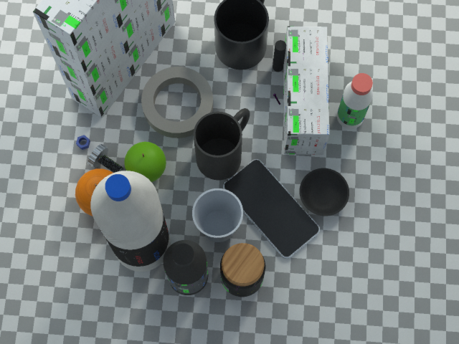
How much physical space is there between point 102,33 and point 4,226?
35.6 centimetres

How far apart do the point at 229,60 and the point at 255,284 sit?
0.38 m

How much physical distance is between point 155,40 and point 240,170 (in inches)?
10.17

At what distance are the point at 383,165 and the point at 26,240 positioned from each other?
1.866ft

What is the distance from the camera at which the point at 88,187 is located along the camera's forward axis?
4.302ft

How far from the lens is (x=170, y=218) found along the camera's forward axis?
4.481 ft

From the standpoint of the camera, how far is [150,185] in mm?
1129

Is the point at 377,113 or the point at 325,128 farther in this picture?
the point at 377,113

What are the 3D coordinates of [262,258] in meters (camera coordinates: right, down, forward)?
(0.047, 0.123, 1.251)

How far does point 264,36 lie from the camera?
1370 mm

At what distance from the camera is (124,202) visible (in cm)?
107.5

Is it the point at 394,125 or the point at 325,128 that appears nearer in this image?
the point at 325,128

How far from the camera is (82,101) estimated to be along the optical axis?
4.581ft

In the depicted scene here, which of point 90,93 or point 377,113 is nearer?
point 90,93

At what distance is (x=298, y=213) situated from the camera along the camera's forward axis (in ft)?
4.46

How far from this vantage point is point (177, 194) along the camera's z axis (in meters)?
1.38

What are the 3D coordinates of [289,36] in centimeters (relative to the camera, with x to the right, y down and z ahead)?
(9.2, -20.9, 135.5)
